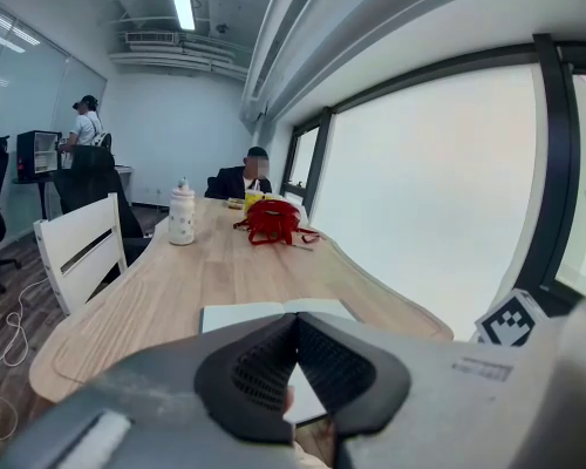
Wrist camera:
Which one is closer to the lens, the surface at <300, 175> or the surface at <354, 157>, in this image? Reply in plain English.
The surface at <354, 157>, I think.
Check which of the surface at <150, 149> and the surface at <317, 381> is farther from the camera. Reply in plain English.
It would be the surface at <150, 149>.
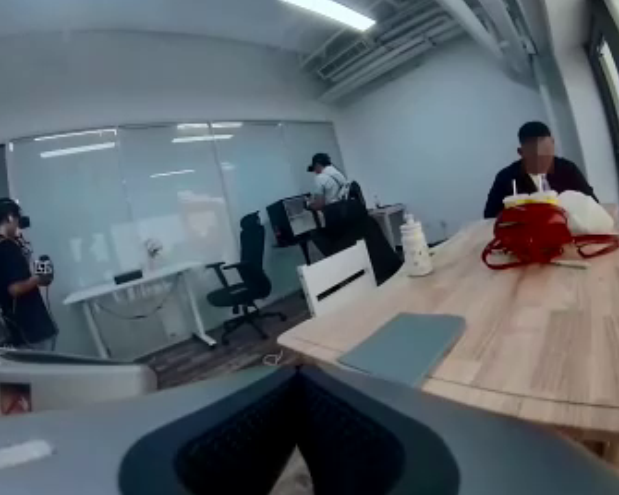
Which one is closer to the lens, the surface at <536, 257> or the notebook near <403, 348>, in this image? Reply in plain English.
The notebook near <403, 348>, I think.
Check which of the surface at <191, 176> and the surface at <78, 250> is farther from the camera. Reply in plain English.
It would be the surface at <191, 176>.
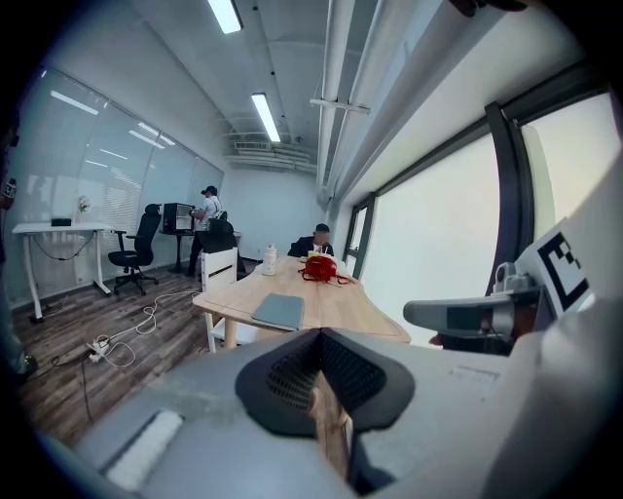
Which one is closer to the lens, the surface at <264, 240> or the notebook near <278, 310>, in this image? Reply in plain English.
The notebook near <278, 310>, I think.
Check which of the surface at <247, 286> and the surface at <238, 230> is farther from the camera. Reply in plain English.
It would be the surface at <238, 230>.
